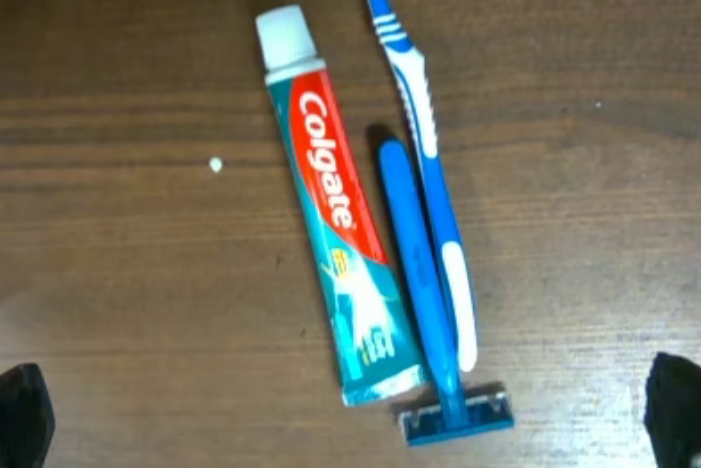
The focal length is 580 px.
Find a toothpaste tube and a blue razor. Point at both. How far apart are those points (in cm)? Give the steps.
Toothpaste tube: at (377, 349), depth ≈ 20.9 cm
Blue razor: at (464, 417), depth ≈ 21.5 cm
Difference in the image plane ≈ 4.3 cm
Depth difference = 21.5 - 20.9 = 0.6 cm
Total distance = sqrt(difference in the image plane^2 + depth difference^2) = sqrt(4.3^2 + 0.6^2) = 4.3 cm
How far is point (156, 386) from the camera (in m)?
0.233
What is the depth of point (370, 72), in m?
0.211
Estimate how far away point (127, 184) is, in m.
0.224
